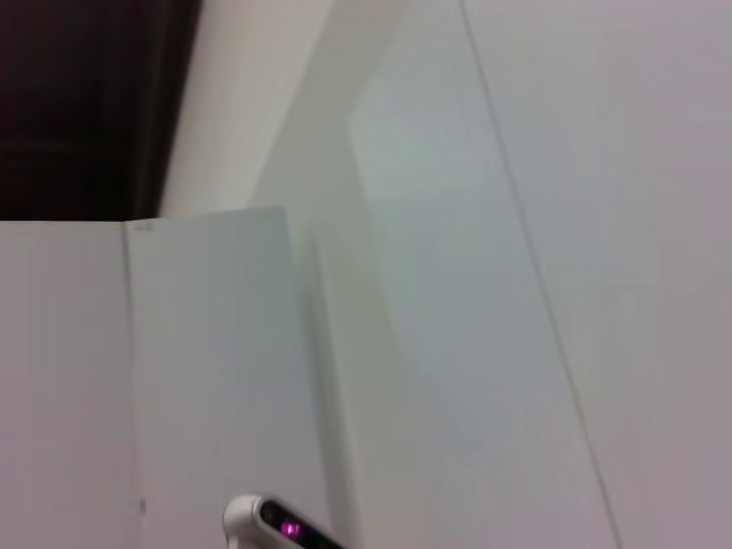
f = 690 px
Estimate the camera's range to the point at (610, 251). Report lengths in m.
0.70 m
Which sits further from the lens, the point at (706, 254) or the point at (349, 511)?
The point at (349, 511)
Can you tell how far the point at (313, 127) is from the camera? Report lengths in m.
1.47 m
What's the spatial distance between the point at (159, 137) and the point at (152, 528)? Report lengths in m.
2.44 m
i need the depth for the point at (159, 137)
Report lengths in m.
3.43 m
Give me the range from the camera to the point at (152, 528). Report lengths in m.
1.40 m
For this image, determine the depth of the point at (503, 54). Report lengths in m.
0.84 m
